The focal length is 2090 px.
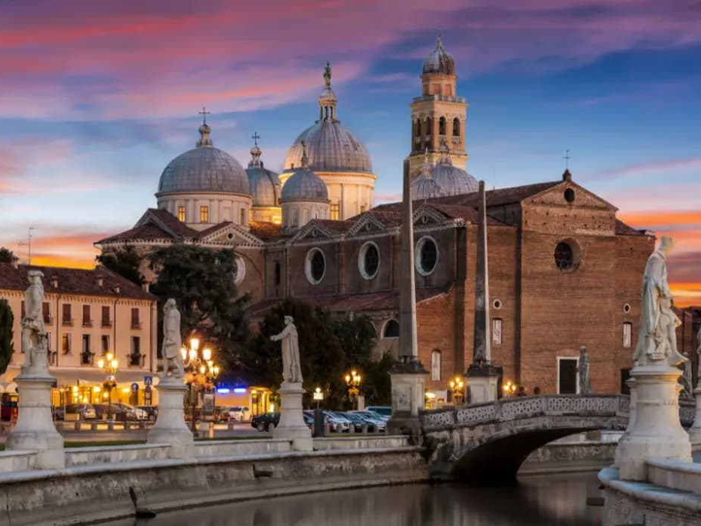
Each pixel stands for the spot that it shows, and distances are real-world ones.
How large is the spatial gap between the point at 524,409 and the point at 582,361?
64.4 feet

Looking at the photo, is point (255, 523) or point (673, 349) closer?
point (673, 349)

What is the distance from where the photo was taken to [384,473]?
58.3m

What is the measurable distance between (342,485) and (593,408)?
7614 mm

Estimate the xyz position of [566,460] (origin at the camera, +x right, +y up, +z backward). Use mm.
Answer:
(7075, -6471, -68686)

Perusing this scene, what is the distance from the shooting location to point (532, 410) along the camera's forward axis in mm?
58280

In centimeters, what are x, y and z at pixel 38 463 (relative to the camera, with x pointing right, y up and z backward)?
(-537, -345, -3606)

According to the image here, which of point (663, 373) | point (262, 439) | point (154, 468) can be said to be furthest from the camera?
point (262, 439)

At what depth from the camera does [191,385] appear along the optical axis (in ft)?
259

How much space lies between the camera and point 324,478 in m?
53.5

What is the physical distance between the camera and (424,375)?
206 ft

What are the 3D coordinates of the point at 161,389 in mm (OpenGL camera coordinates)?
(-3948, -2640, -43657)

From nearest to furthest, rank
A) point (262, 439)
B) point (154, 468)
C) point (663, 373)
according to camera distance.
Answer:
point (663, 373), point (154, 468), point (262, 439)

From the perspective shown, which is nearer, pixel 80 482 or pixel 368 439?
pixel 80 482

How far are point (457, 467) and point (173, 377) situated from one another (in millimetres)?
17929

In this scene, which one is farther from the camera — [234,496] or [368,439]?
[368,439]

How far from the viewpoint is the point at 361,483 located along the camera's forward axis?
55937mm

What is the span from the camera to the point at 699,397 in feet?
141

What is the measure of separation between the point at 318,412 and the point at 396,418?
8.52ft

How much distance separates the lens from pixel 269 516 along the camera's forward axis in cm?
4466

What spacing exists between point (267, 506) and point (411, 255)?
1100 inches

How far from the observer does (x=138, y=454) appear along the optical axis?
4216cm

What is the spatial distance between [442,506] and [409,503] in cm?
130
